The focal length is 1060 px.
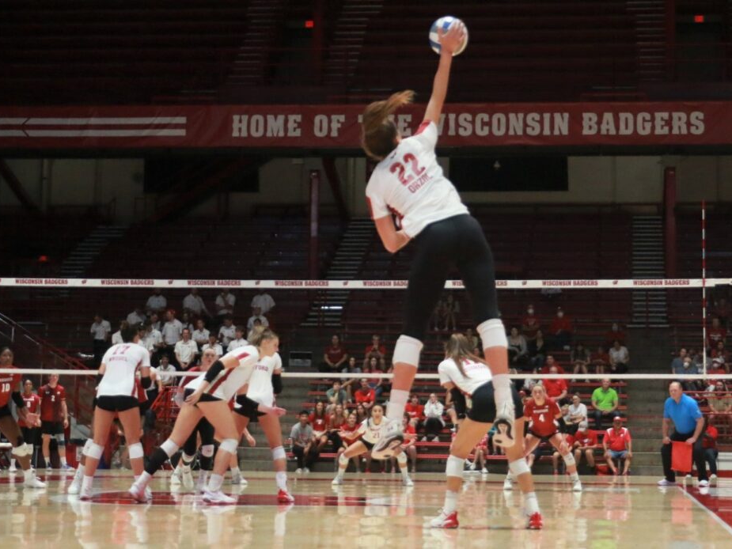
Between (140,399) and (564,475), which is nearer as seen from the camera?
(140,399)

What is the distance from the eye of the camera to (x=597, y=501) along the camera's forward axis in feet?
35.4

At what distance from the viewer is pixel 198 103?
2431cm

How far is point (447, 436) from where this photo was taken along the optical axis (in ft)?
62.0

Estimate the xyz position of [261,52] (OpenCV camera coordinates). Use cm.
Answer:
(-251, -534, 2555)

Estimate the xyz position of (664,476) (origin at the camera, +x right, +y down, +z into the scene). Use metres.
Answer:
(4.81, 3.26, 17.04)

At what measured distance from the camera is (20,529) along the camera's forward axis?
7.34m

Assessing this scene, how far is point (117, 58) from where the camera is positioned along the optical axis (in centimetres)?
2639

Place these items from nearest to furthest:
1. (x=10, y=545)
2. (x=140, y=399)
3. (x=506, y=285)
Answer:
(x=10, y=545) < (x=140, y=399) < (x=506, y=285)

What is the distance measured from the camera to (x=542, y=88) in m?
24.6

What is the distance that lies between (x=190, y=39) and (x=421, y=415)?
12714 millimetres

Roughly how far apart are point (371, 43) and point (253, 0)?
3.47 meters

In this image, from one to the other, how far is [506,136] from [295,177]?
368 inches

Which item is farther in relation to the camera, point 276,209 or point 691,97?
point 276,209

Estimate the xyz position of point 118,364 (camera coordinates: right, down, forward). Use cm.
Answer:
(-248, 90, 1064)

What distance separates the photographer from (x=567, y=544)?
640 cm

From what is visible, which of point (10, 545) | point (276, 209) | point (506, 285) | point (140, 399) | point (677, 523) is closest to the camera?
point (10, 545)

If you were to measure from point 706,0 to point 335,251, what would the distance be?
1141cm

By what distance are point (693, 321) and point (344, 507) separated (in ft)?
47.4

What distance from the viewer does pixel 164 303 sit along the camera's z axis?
77.7 ft

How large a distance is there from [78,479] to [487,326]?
6.60m

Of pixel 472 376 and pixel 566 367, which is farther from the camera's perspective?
pixel 566 367

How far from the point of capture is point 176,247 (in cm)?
2675
